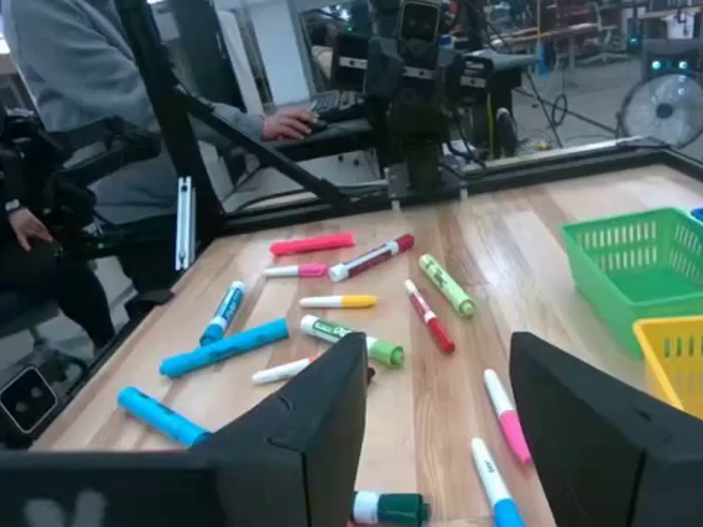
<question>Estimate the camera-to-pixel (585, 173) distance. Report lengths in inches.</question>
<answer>28.0 inches.</answer>
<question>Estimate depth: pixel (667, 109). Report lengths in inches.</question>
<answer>117.7 inches.</answer>
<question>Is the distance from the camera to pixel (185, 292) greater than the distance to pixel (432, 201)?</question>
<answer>No.</answer>
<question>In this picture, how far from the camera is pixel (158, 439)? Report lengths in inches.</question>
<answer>14.9 inches.</answer>
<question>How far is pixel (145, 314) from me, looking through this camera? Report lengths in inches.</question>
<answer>23.6 inches.</answer>
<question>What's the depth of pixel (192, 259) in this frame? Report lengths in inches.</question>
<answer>28.6 inches.</answer>
